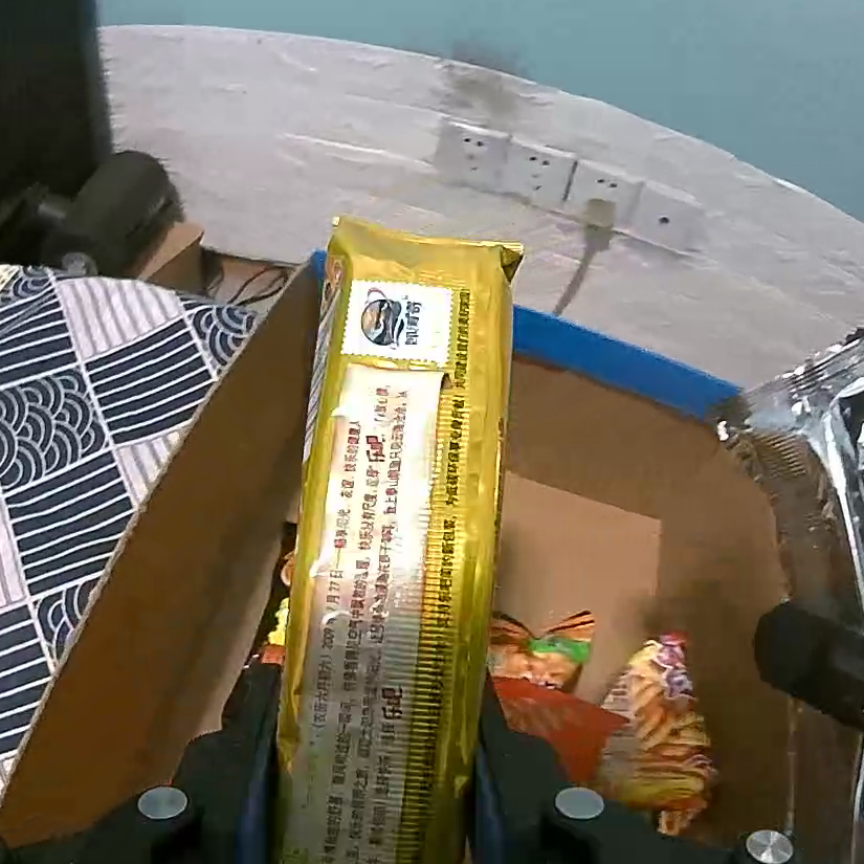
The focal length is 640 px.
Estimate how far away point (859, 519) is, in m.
0.105
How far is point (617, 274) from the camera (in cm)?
78.1
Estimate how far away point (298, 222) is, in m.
0.869
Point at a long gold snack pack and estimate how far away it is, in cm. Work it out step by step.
Location: (395, 558)
Opposite edges: (282, 693), (477, 715)
Apparent size = √((477 - 282)² + (715 - 693)²) = 196 px
True size ≈ 2.9 cm
Distance from the camera = focal length · true size / apparent size = 640 · 2.9 / 196 = 9.5 cm
